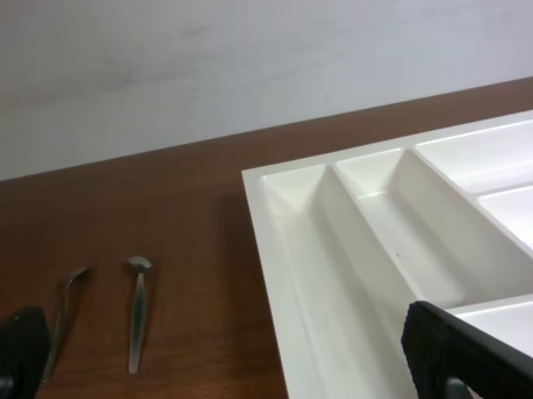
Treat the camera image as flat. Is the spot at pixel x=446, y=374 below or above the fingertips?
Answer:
In the camera image, the spot at pixel x=446, y=374 is below the fingertips.
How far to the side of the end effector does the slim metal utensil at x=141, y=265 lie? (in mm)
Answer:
Best guess: 91 mm to the left.
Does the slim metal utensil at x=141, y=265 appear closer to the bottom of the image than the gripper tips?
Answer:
No.
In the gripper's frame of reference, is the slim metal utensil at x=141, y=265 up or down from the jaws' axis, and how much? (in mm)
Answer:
Move 167 mm down.
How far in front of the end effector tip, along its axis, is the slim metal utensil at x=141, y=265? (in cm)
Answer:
It's 24.4 cm.
